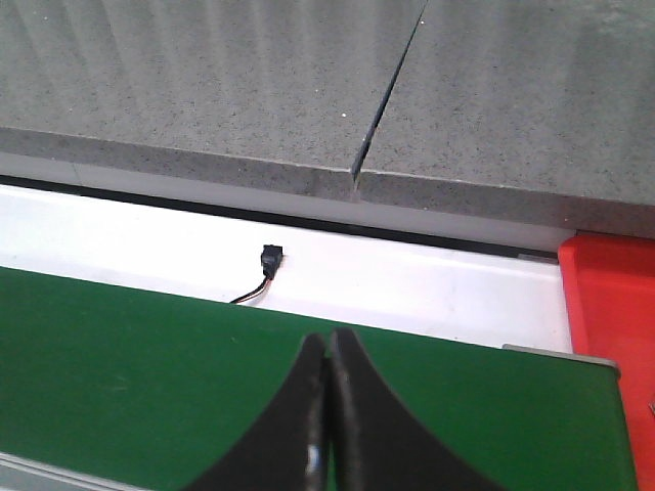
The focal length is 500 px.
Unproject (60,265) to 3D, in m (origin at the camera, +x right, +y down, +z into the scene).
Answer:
(-0.287, 0.034, 0.554)

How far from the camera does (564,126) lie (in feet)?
1.785

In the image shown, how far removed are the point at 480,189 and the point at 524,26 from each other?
424 millimetres

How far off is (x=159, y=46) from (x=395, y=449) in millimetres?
799

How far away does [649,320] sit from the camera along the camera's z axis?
1.502 feet

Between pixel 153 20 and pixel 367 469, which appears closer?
pixel 367 469

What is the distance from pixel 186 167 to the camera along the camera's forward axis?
55.8 centimetres

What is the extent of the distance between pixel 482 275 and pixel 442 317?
7.2 cm

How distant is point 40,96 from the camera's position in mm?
652

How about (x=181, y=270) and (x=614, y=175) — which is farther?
(x=181, y=270)

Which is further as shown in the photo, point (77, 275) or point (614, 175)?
point (77, 275)

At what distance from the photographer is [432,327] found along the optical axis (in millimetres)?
468

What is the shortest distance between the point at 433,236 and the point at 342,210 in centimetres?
10.5

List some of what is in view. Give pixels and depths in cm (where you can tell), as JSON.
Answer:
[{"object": "red tray", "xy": [612, 298], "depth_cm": 48.0}, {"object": "belt", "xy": [123, 357], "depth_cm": 37.4}, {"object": "wire", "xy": [269, 261]}]

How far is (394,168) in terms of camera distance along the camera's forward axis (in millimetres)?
499

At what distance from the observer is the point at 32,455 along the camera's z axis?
1.057 feet

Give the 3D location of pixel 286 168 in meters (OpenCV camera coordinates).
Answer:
(-0.039, -0.068, 0.518)

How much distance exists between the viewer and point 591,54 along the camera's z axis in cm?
67.8
